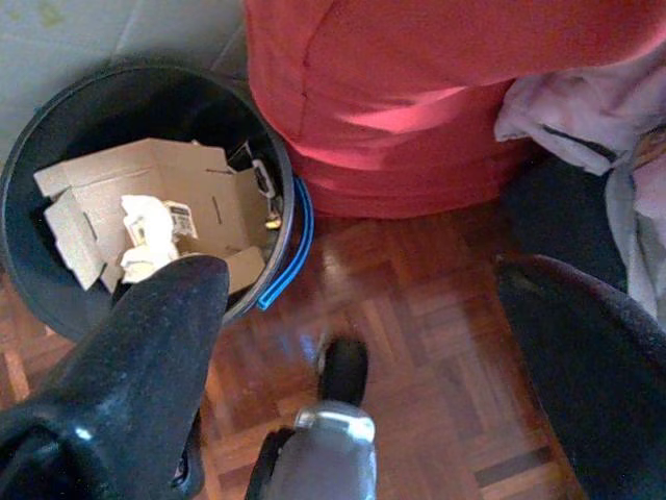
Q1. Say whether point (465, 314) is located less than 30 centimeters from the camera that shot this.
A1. nope

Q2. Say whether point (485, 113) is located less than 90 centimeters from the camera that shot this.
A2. yep

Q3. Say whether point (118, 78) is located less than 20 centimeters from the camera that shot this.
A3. nope

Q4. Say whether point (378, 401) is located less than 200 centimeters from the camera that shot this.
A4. yep

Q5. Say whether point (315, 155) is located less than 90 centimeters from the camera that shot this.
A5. yep

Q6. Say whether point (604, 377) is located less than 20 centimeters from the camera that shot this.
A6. yep

